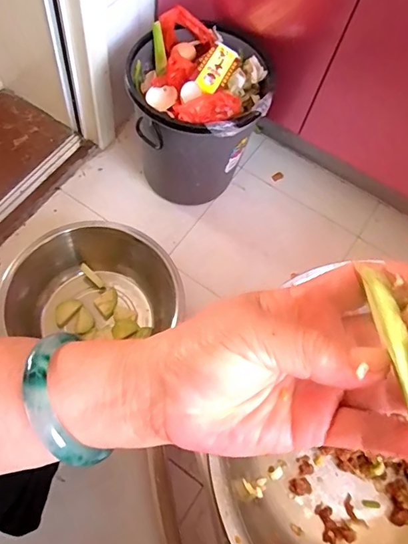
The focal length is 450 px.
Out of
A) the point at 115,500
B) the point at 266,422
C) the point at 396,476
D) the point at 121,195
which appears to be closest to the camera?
the point at 266,422

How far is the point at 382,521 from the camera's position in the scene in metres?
0.337

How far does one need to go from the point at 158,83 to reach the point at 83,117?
27.0 cm

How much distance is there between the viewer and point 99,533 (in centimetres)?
74.7

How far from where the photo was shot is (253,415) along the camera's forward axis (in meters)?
0.207

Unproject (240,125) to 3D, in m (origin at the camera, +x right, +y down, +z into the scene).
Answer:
(0.060, -0.247, 0.759)

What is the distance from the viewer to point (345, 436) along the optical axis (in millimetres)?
197

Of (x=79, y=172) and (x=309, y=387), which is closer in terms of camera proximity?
(x=309, y=387)

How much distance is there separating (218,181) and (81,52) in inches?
14.58

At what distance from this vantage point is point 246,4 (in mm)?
978

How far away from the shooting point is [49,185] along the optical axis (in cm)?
96.3

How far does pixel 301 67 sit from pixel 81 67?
0.440m

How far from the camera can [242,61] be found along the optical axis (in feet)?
2.766

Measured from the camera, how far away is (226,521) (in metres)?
0.236

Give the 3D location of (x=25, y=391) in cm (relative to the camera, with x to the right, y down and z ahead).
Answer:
(-9.1, 6.0, 22.1)

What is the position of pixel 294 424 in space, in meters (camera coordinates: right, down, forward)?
(0.040, 0.068, 0.205)

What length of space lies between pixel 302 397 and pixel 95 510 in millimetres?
696

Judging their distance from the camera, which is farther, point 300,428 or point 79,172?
point 79,172

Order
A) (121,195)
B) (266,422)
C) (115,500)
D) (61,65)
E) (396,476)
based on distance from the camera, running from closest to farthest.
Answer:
(266,422) < (396,476) < (115,500) < (61,65) < (121,195)

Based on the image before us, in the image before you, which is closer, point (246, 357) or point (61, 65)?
point (246, 357)

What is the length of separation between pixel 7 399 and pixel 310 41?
0.869 metres

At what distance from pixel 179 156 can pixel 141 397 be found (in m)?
0.670

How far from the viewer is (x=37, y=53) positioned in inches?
40.24
